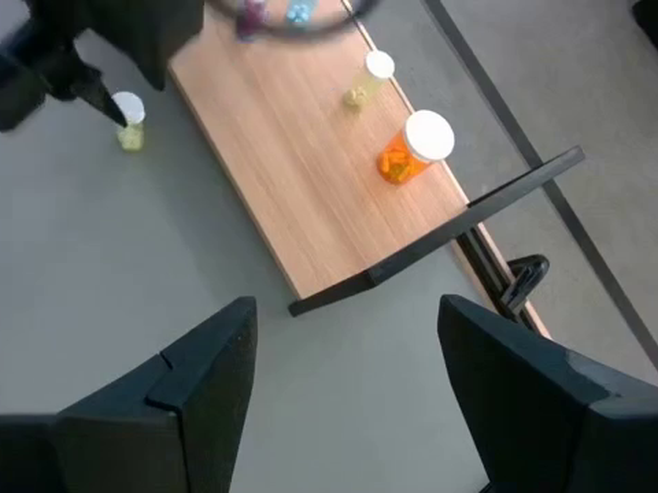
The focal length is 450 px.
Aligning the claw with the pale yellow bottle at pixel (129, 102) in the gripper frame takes 156 mm left and 38 mm up.
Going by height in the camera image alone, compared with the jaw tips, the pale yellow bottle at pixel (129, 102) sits higher.
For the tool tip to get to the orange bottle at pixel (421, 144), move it 77 mm right, 4 mm up and 275 mm forward.
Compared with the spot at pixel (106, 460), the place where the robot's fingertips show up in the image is higher.
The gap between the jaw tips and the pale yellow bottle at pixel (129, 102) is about 314 mm.
